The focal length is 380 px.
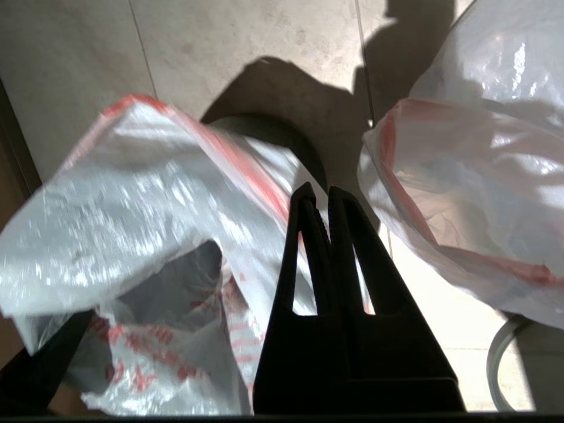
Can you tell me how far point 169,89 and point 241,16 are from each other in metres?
0.144

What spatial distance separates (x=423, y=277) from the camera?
1.682 feet

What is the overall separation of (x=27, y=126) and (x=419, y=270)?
678mm

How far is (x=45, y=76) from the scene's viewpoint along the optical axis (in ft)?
1.957

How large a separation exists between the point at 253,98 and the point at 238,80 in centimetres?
2.9

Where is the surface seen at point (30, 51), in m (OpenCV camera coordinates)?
(-0.385, -0.244, 0.590)

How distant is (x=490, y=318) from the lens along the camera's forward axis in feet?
1.627

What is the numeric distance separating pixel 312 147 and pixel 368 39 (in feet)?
0.470

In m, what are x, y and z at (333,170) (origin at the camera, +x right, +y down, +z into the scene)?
(0.068, -0.053, 0.490)

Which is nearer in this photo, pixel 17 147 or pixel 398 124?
pixel 398 124

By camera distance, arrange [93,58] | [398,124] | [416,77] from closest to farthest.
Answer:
[398,124] → [416,77] → [93,58]

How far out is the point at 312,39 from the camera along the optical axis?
1.386 ft

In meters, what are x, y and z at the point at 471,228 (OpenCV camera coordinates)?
(0.128, 0.012, 0.250)

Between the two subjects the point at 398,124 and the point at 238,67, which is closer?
the point at 398,124

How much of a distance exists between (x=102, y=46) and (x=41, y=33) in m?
0.115

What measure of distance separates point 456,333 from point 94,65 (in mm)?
643

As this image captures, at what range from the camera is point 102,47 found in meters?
0.534

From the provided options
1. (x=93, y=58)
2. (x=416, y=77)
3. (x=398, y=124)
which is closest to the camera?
(x=398, y=124)

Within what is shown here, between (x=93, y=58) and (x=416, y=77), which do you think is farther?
(x=93, y=58)

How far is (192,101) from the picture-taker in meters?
0.510

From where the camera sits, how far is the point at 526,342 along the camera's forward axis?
48.8cm

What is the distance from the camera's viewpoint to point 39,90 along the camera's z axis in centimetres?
61.3

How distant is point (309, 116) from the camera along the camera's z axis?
468mm
